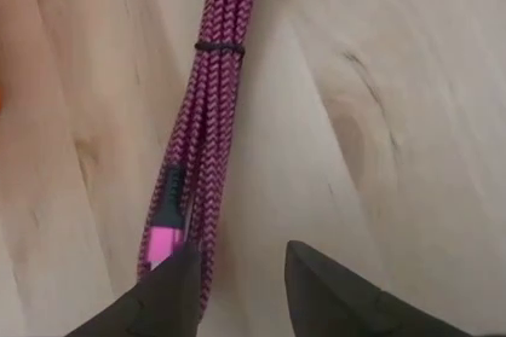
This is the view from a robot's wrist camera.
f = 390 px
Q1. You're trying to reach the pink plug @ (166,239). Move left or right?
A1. left

